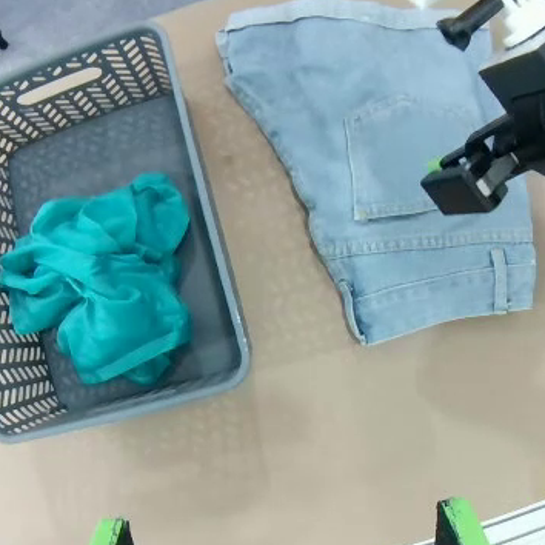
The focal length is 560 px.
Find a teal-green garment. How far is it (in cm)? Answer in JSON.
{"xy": [91, 274], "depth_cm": 39.7}
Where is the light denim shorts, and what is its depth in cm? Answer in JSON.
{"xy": [354, 86], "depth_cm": 48.7}
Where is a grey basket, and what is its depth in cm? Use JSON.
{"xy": [74, 125], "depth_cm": 52.2}
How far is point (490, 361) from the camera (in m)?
0.502
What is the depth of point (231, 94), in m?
0.516
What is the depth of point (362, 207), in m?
0.477
